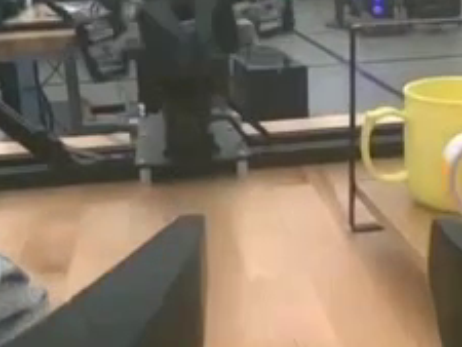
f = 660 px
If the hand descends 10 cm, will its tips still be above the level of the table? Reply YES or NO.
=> YES
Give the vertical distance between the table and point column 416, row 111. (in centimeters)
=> 12
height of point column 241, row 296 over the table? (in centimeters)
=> 0
